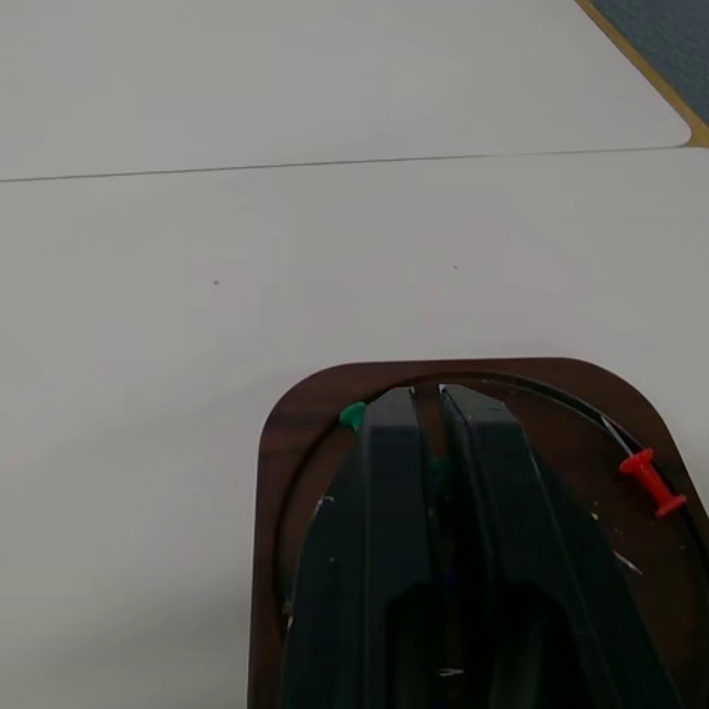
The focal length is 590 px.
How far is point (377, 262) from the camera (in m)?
0.186
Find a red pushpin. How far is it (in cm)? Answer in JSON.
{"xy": [638, 464], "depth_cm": 13.2}
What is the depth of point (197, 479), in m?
0.140
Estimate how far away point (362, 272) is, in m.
0.183
